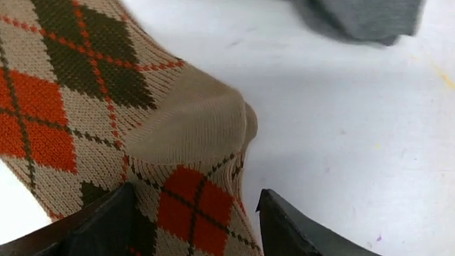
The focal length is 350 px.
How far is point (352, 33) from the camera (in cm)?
15.8
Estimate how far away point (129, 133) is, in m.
0.144
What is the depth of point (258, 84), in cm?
16.2
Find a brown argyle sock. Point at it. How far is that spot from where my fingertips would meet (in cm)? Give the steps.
Where the fingertips would meet: at (194, 195), depth ≈ 14.9 cm
Brown argyle sock: at (41, 63), depth ≈ 13.3 cm
Ahead = object depth − fingertip depth = 13.3 − 14.9 = -1.6 cm
Right of the fingertips ≈ -5.9 cm
Down from the fingertips ≈ -5.3 cm
Distance = √(ahead² + right² + down²) = √((-1.6)² + (-5.9)² + (-5.3)²) = 8.1 cm
